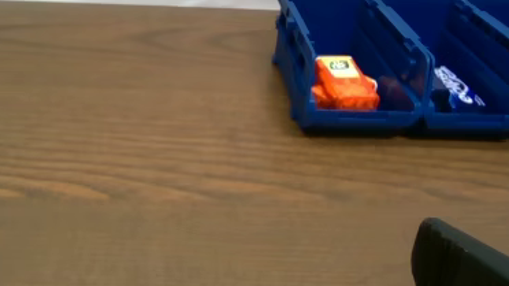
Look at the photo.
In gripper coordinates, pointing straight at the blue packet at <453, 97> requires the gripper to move down.
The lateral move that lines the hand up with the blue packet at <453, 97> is 9 inches right.
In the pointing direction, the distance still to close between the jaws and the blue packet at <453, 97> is 11 inches.
